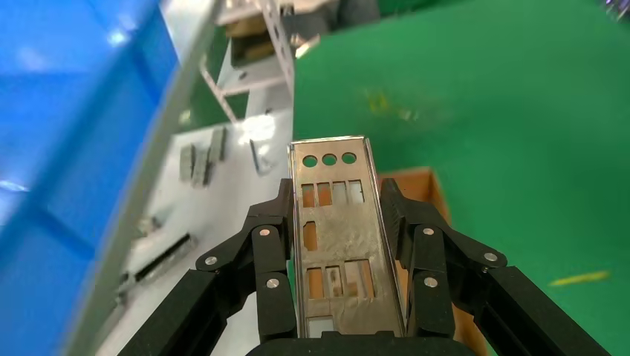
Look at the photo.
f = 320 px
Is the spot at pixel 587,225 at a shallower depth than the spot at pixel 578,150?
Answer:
Yep.
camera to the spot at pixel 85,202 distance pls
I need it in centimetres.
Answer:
Around 14.0cm.
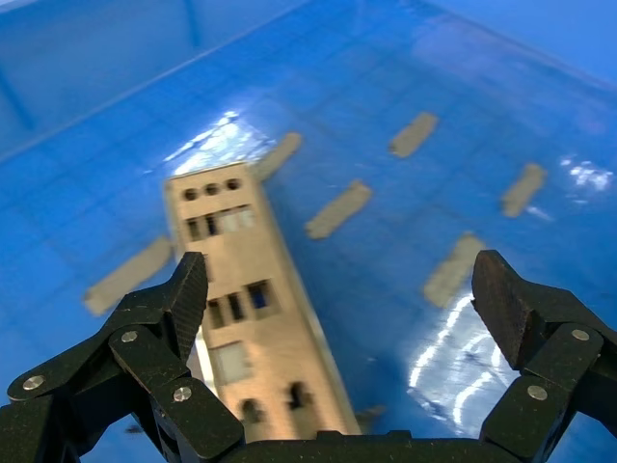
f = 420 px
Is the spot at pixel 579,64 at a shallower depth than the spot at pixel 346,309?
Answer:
Nope.
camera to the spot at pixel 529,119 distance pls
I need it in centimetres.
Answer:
Around 28.3cm.
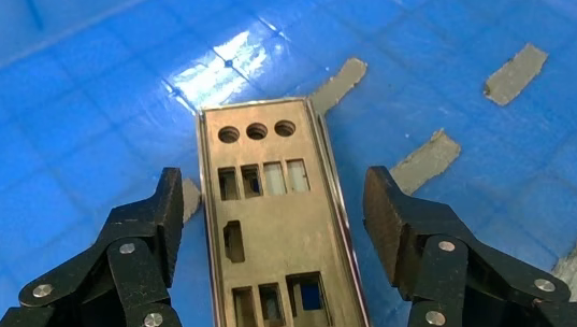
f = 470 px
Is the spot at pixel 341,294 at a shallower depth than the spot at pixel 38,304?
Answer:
Nope.
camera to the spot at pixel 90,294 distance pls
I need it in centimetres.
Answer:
Around 10.3cm.
